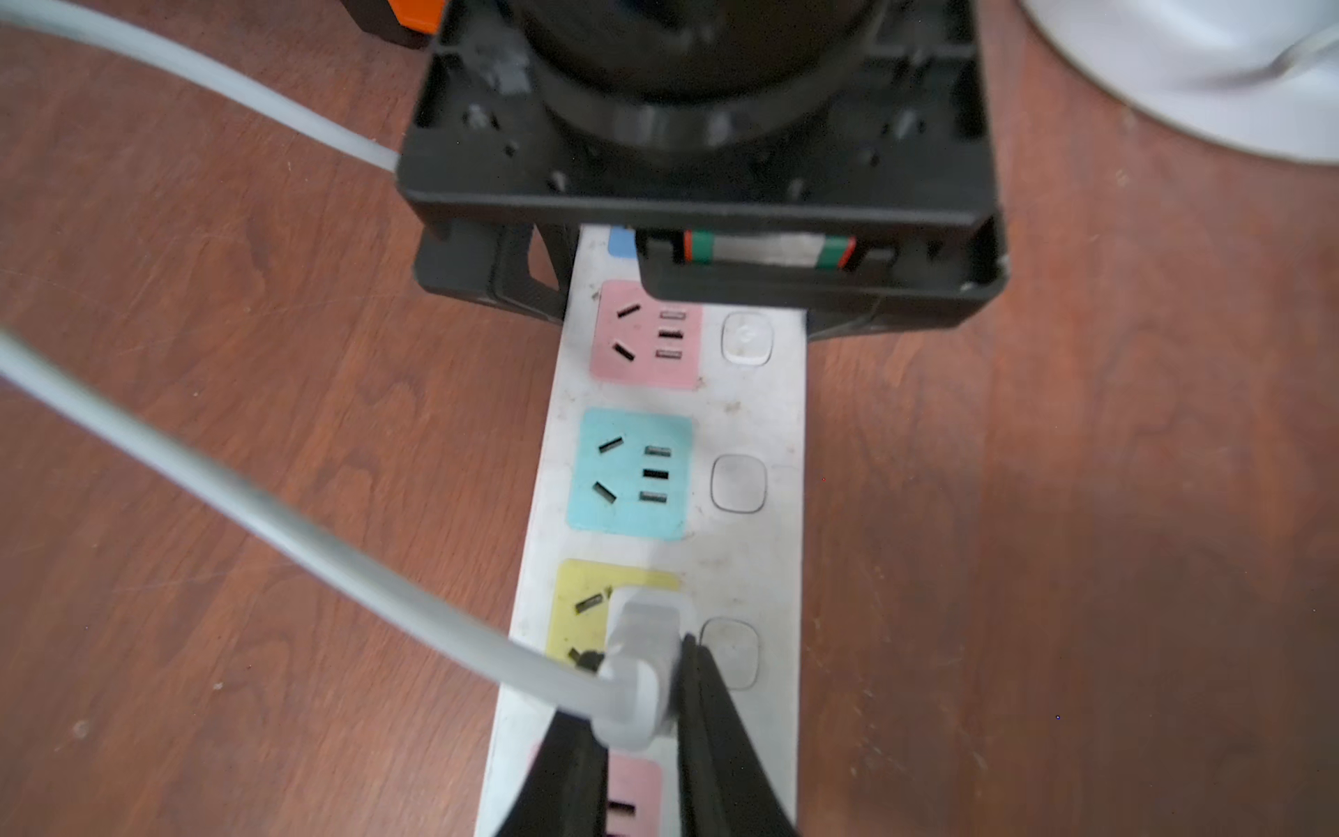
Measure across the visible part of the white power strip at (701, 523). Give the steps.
Real size ≈ 7.4 cm
Edges: (529, 519), (801, 526)
Size in the image = √((801 − 529)² + (526 − 519)²) = 272 px
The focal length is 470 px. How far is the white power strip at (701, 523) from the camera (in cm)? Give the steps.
Distance = focal length × real size / size in the image = 470 × 7.4 / 272 = 12.8 cm
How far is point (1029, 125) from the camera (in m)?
0.20
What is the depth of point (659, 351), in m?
0.14
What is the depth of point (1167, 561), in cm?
15.0
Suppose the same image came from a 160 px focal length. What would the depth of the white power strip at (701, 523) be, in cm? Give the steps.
Distance = focal length × real size / size in the image = 160 × 7.4 / 272 = 4.4 cm
